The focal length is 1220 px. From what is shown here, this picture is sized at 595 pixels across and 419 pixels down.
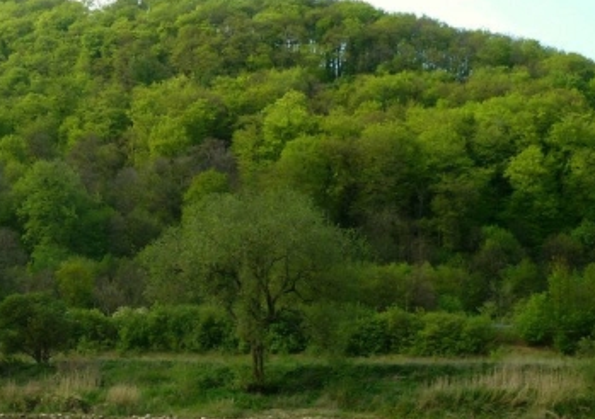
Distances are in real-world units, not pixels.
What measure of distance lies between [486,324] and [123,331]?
47.5ft

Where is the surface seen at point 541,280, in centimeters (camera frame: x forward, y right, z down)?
(7142, 1433, 416)

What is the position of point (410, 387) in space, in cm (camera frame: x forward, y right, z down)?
(3929, 363, 575)

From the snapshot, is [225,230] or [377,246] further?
[377,246]

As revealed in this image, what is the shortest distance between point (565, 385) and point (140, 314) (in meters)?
19.6

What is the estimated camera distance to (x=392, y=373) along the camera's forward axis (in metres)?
41.1

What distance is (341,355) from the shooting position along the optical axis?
137ft

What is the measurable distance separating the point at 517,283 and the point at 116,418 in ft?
117

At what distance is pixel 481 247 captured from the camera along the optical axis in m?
79.0

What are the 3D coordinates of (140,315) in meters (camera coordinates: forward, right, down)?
(49.39, -6.34, 4.31)

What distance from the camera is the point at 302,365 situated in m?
42.4

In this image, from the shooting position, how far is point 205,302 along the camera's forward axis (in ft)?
146

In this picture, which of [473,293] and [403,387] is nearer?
[403,387]

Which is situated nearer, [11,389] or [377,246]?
[11,389]

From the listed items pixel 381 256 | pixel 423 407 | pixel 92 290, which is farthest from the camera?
pixel 381 256

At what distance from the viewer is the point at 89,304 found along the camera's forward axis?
203 feet

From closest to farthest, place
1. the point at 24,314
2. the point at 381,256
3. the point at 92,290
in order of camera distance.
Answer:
the point at 24,314 → the point at 92,290 → the point at 381,256

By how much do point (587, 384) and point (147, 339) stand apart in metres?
19.6

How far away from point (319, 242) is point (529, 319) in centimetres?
1209

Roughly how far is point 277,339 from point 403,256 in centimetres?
3451

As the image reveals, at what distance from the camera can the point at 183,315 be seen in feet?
158

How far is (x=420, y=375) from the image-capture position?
40504 mm

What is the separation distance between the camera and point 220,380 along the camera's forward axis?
41755 mm
